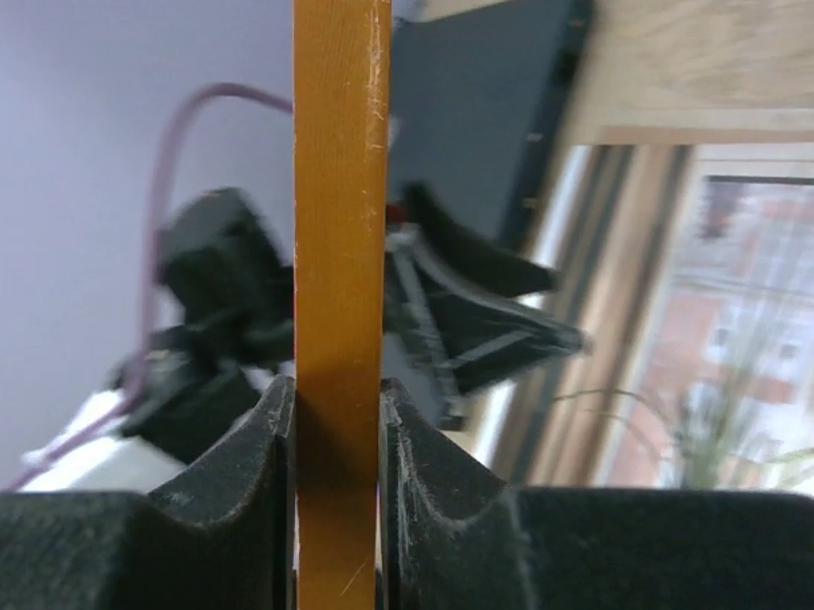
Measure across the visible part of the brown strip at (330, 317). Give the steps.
Actual size ≈ 1.9 cm
Edge pixels: (295, 317), (380, 317)
Apparent size = 380 - 295 = 85 px
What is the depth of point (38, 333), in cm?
66.6
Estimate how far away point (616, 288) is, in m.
0.49
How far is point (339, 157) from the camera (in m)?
0.12
